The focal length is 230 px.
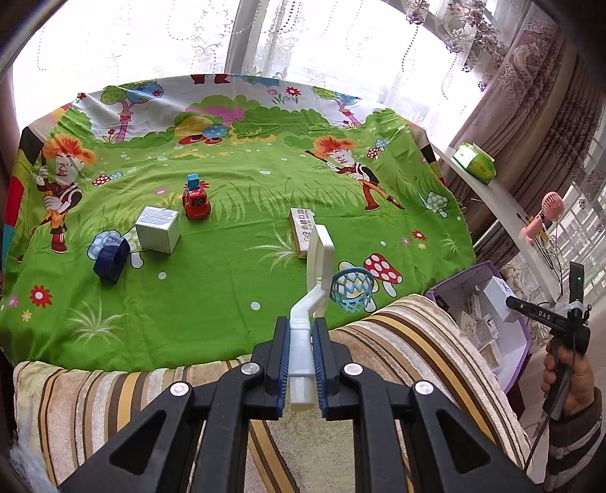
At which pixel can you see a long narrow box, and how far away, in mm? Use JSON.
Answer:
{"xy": [303, 231], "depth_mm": 301}

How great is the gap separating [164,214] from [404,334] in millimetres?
277

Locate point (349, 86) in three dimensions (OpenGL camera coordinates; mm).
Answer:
(162, 561, -579)

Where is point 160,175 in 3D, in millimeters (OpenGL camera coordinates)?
(-234, 146, -325)

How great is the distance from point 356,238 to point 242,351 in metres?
0.231

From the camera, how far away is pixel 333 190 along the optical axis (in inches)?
16.10

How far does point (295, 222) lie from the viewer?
30.9 cm

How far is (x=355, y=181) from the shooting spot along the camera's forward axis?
0.455 m

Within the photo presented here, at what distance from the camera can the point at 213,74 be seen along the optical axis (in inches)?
16.48

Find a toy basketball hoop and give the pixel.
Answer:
[352,290]

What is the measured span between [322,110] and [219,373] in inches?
25.60

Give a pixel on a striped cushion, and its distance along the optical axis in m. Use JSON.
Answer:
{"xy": [398, 341], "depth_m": 0.180}

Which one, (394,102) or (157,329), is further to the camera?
(394,102)

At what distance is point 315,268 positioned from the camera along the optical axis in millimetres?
154

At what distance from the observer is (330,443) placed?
4.17 inches

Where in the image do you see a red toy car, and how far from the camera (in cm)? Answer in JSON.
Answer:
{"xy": [196, 201], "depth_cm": 27.2}

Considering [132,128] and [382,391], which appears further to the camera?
[132,128]

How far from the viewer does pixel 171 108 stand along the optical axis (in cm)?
38.2

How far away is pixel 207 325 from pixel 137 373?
0.285 ft

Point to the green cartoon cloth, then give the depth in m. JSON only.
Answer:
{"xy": [227, 273], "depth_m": 0.253}

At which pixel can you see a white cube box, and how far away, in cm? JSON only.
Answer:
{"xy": [157, 229], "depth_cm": 21.6}

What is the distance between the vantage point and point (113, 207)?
26.1 centimetres

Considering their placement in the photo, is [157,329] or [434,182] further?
[434,182]
